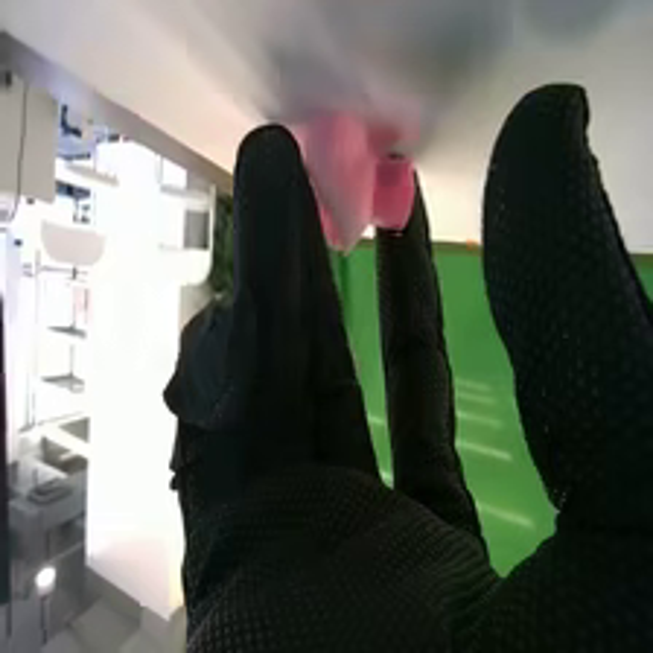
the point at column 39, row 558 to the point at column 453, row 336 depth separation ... 89.5 inches
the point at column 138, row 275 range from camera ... 104.6 inches
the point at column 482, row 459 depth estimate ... 42.1 inches
